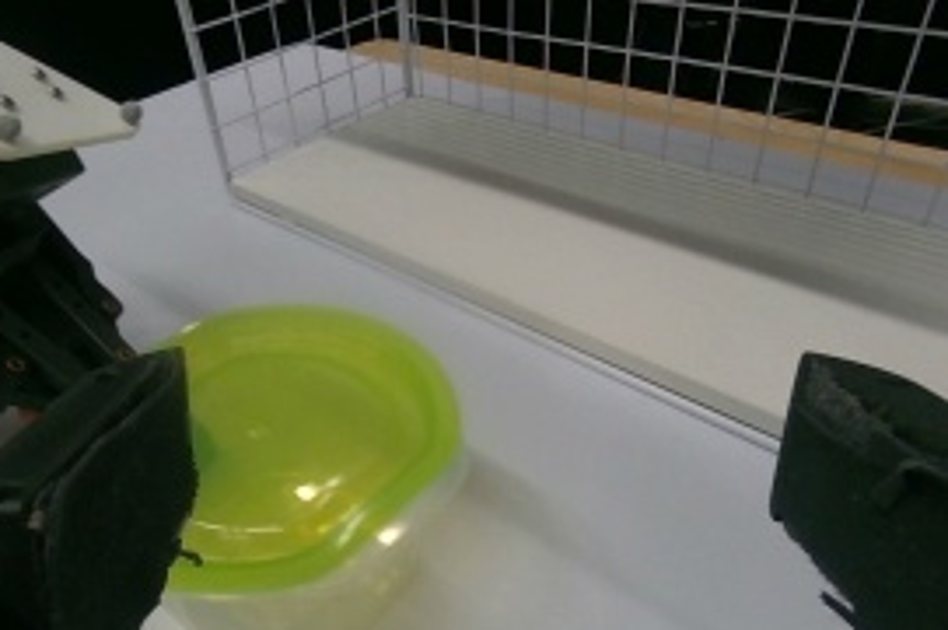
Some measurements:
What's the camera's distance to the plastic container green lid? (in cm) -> 20.2
